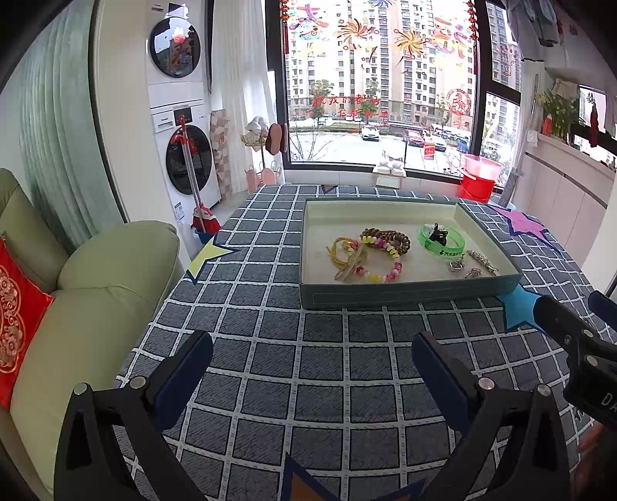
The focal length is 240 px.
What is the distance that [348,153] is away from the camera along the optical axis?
194.6cm

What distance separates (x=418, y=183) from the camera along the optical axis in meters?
1.877

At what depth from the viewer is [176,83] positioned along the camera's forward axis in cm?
98.2

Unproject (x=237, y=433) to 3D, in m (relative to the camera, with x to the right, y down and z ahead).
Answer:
(-0.057, 0.131, 0.142)

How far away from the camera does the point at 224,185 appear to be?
71.97 inches

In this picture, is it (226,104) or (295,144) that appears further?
(295,144)

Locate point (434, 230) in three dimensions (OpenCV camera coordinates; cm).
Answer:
(18.6, -5.0, 32.5)

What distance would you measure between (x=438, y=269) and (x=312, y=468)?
26.7cm

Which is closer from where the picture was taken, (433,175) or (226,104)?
(226,104)

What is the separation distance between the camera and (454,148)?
5.503 feet

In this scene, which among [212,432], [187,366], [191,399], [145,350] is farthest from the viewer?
[145,350]

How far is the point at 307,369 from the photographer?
0.625 ft

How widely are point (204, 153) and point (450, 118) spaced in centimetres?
205.5

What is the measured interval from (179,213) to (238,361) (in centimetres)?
147.0

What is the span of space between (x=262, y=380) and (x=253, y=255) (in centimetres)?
18.3

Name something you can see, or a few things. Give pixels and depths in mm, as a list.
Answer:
- bench (269, 347): 210 mm
- shallow grey-green tray (405, 295): 231 mm

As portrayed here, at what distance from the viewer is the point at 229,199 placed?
1894 mm

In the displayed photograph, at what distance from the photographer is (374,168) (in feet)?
5.888
